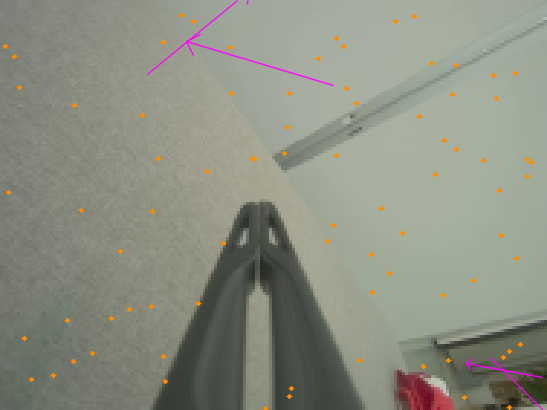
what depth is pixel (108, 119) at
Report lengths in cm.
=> Approx. 19.1 cm
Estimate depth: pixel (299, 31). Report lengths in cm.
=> Approx. 62.2 cm
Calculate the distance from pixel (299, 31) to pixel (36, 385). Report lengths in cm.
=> Approx. 71.9 cm
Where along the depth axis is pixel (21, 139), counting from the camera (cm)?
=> Approx. 13.7 cm
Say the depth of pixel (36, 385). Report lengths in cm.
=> Approx. 11.4 cm
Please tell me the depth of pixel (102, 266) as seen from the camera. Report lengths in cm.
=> Approx. 15.3 cm
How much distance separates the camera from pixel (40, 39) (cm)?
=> Approx. 16.8 cm
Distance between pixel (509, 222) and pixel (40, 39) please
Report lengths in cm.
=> Approx. 109.0 cm
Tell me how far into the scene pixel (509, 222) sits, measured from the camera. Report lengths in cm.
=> Approx. 84.2 cm
